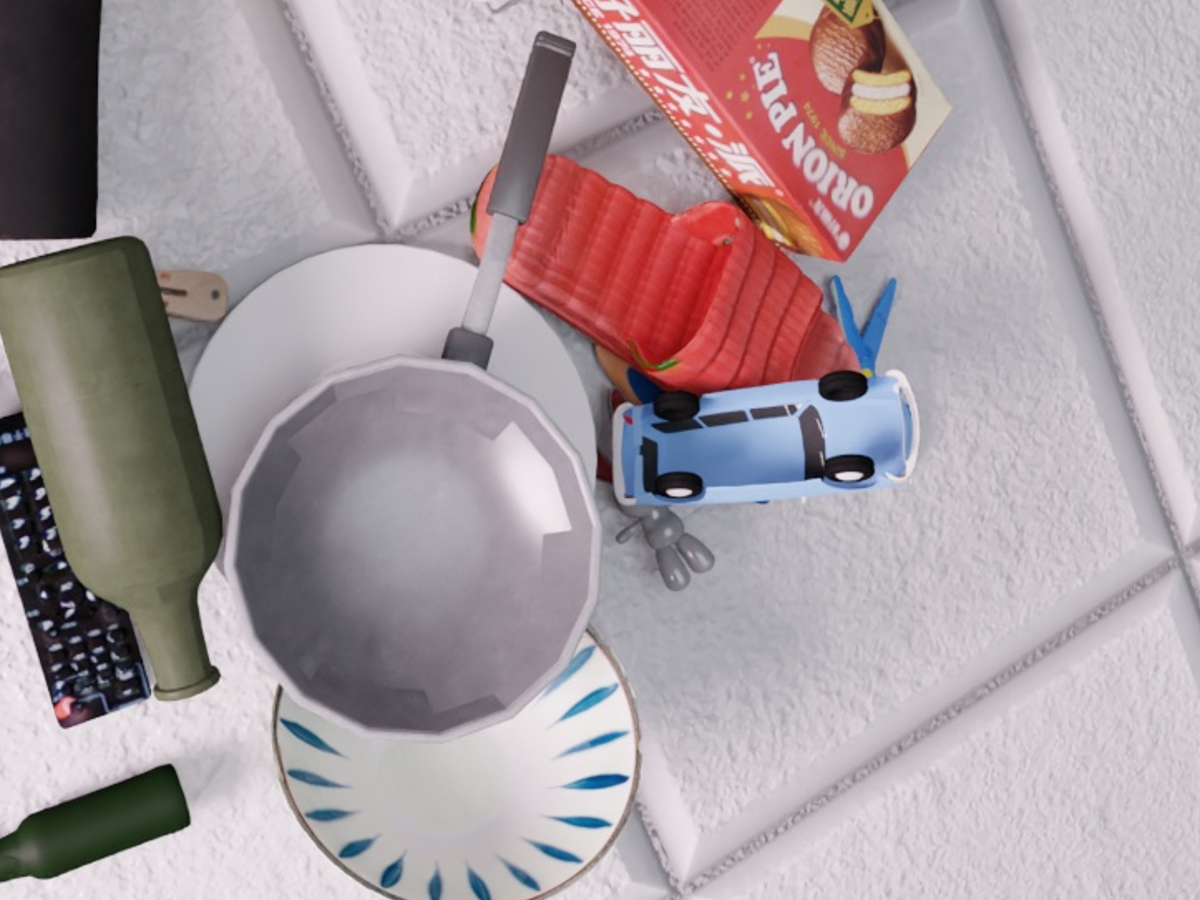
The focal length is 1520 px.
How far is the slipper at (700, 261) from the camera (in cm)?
80.1
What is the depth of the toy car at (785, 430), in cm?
76.6
